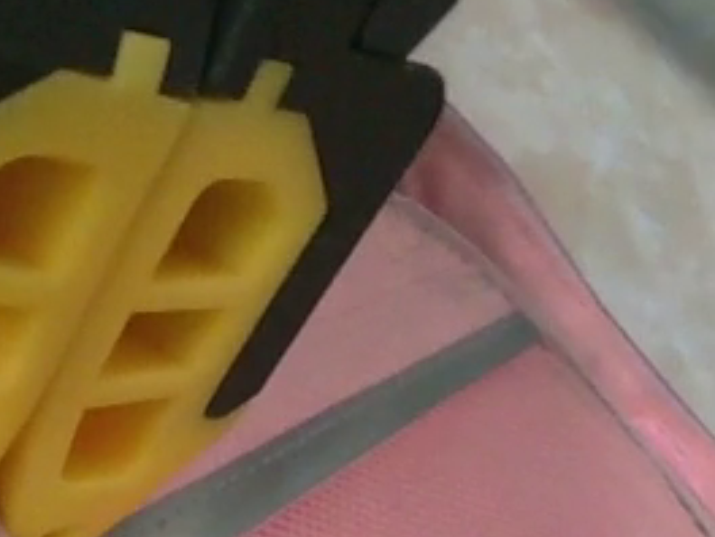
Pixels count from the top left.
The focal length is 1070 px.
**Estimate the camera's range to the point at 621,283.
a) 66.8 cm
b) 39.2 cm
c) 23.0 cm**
b) 39.2 cm

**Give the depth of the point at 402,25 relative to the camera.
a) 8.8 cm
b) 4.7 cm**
a) 8.8 cm

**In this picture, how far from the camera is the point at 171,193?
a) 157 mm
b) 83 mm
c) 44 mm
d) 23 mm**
b) 83 mm

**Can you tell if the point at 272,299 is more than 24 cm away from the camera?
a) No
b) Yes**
a) No

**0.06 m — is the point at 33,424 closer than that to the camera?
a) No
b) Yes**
a) No

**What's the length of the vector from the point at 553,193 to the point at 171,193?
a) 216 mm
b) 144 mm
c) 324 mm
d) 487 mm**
c) 324 mm

